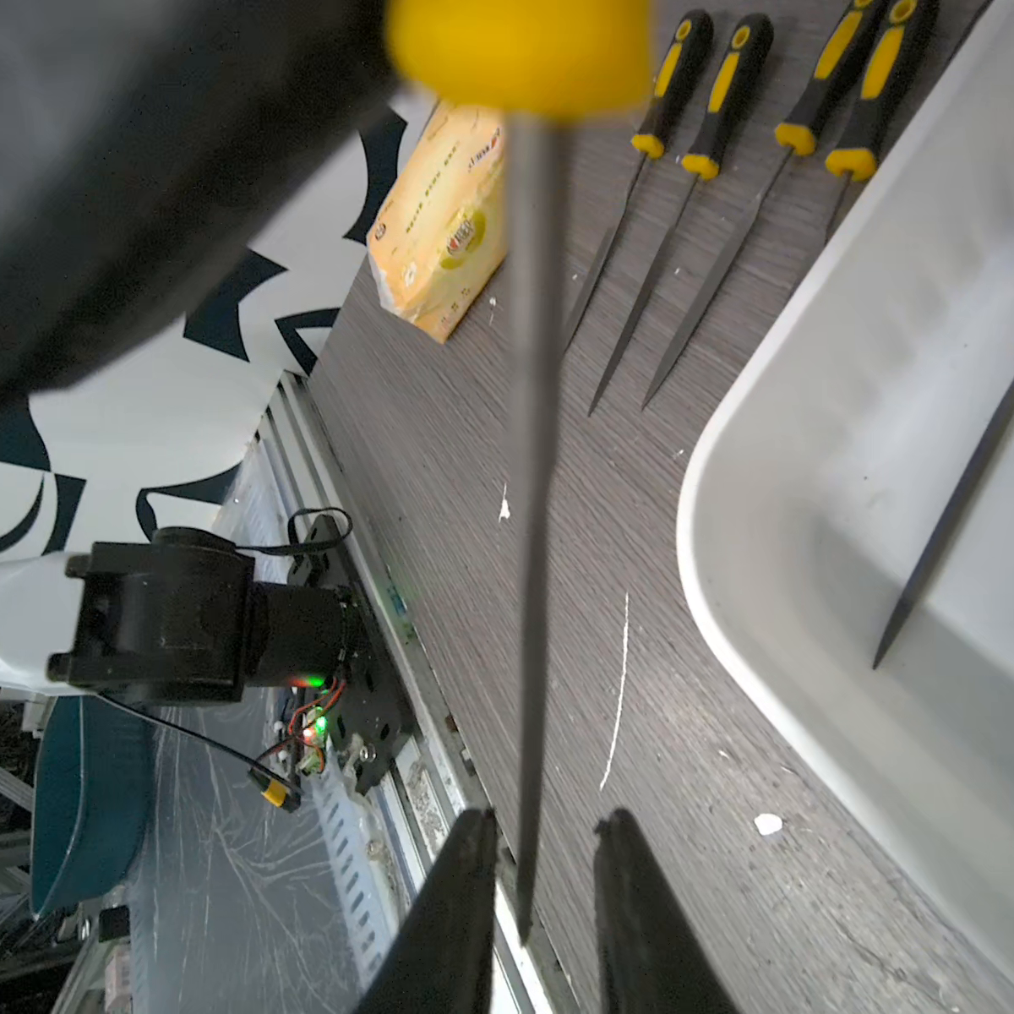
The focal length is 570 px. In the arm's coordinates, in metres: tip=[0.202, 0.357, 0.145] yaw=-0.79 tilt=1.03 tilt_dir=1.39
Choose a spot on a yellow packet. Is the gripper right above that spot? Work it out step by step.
Yellow packet: at (441, 230)
Going straight down, the gripper lands at: (829, 778)
Error right in the picture: about -0.169 m
Error up in the picture: about 0.274 m
Picture right, in the arm's axes = (cos(yaw), sin(yaw)) = (cos(-0.79), sin(-0.79)) = (0.704, -0.710)
Picture up, in the arm's axes = (-sin(yaw), cos(yaw)) = (0.710, 0.704)
Move = error right * picture right + error up * picture up = -0.169 * (0.704, -0.710) + 0.274 * (0.710, 0.704) = (0.076, 0.313) m
Goal = tip + move = (0.202, 0.357) + (0.076, 0.313) = (0.278, 0.670) m
Distance to move = sqrt(0.076^2 + 0.313^2) = 0.322 m
Lined up (within 0.02 m)? 0.322 >= 0.02, so no
